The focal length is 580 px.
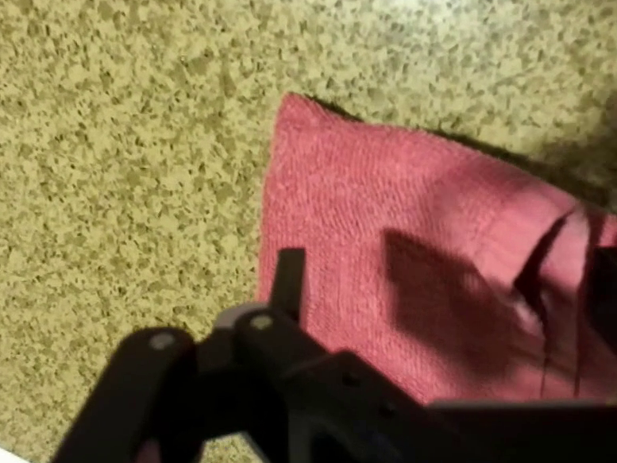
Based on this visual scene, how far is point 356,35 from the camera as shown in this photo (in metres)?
0.213

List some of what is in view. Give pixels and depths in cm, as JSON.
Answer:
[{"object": "cloth", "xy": [339, 188], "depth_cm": 20.0}]

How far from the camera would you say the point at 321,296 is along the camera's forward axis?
228mm

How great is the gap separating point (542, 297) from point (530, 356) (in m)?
0.027

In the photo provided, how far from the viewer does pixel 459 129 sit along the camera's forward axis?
20.9 cm

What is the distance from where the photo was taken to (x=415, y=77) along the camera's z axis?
20.9 centimetres

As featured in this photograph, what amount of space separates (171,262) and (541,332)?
0.170 metres

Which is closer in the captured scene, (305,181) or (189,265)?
(305,181)

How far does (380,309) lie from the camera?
0.715ft

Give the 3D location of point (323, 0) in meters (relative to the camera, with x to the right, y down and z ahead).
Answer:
(0.006, -0.086, 0.213)

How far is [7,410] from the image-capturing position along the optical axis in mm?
365

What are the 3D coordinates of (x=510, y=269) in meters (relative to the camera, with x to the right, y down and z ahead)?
(0.056, 0.010, 0.157)

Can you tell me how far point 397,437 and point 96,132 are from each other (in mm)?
234

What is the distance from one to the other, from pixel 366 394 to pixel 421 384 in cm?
14.2

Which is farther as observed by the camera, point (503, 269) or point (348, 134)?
point (348, 134)

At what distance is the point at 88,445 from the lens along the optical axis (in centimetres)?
8.7

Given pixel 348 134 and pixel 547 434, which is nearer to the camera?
pixel 547 434

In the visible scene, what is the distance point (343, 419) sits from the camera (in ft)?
0.279
